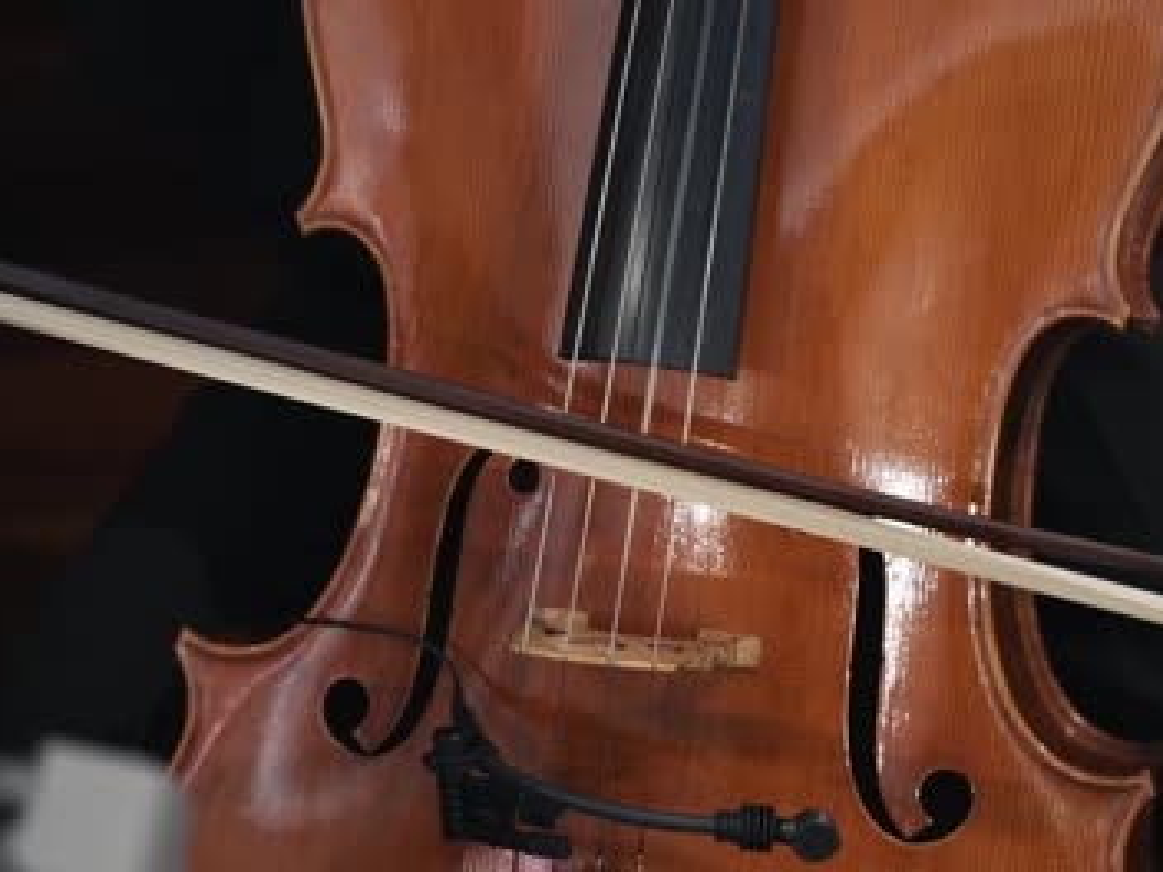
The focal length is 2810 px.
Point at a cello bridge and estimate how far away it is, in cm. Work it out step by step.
Pixel: (632, 649)
Endpoints: (513, 639), (761, 658)
Apparent span = sqrt((761 - 513)^2 + (658 - 639)^2) = 249 px
True span ≈ 8.8 cm
Depth = focal length * true span / apparent span = 2810 * 8.8 / 249 = 99.3 cm
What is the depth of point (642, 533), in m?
1.020
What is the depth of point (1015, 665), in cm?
101.2
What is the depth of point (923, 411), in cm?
102.7
